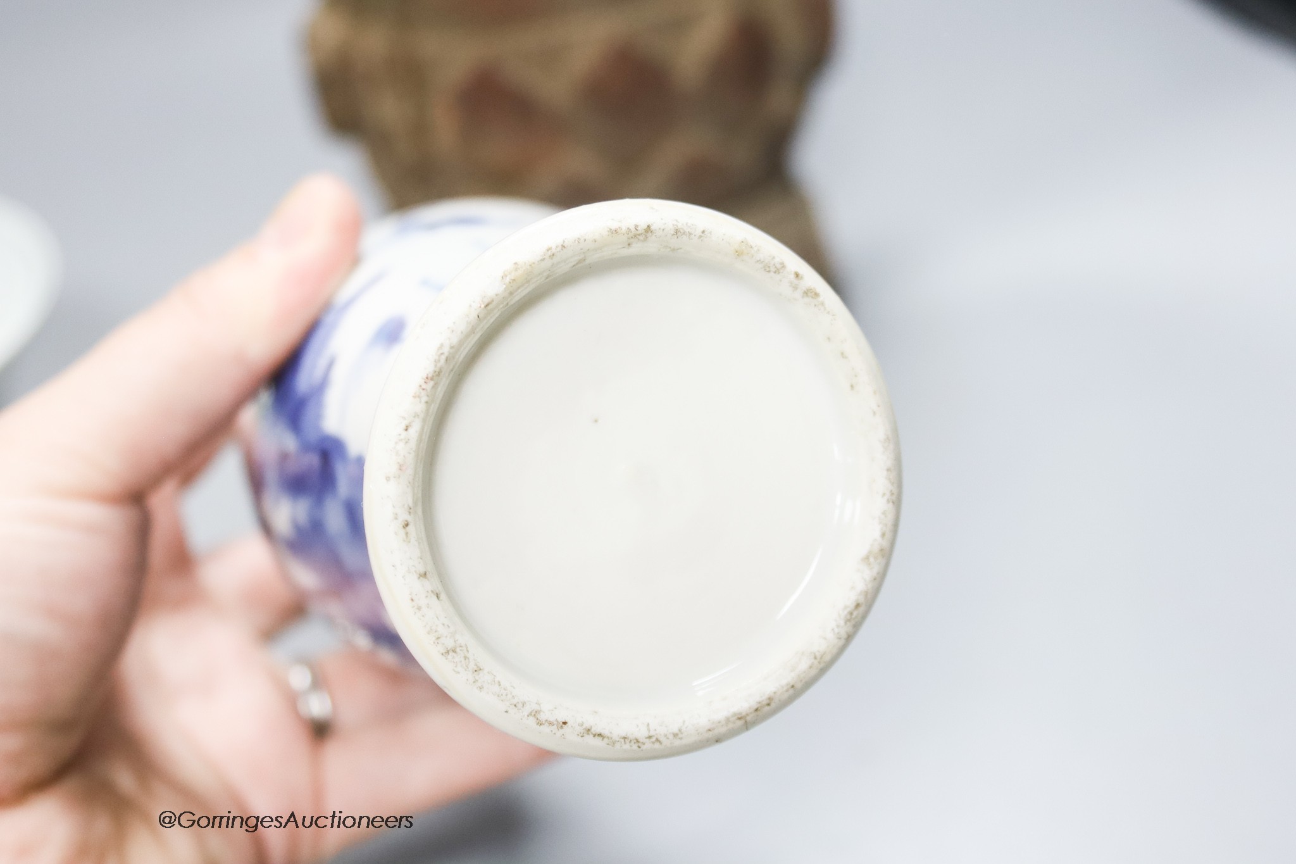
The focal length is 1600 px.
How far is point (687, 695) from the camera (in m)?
0.218
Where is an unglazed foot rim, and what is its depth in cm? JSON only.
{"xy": [438, 382], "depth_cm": 20.6}
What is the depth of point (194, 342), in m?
0.257
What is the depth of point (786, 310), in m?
0.215
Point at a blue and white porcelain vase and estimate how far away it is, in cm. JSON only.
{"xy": [587, 469], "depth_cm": 21.5}
